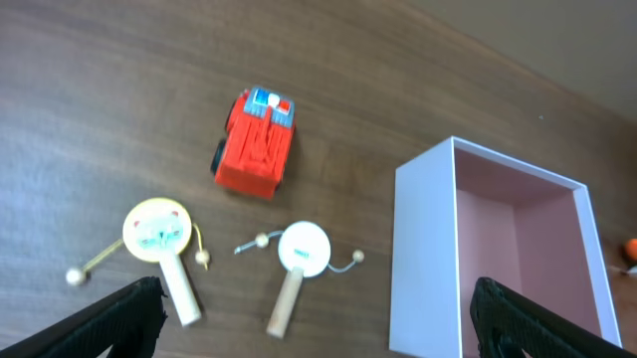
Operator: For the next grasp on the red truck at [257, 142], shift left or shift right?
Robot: Left, as far as I can tell.
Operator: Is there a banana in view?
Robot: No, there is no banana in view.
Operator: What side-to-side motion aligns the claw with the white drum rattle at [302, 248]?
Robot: For the white drum rattle at [302, 248]: 15 mm left.
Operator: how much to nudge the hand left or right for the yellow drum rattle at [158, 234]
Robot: Looks like 127 mm left.
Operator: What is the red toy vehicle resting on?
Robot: A brown wood-look surface
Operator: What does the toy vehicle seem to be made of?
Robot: Plastic
